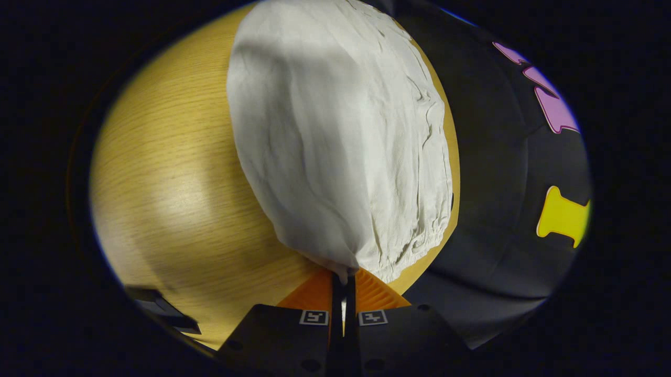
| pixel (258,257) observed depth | 101 mm |
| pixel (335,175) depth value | 114 mm |
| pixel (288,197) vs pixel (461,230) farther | Pixel (461,230) |
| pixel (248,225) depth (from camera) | 97 mm |
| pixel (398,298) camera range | 75 mm |
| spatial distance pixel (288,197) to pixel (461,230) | 621 mm |
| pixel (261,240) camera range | 103 mm |
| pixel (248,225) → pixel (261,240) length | 15 mm |
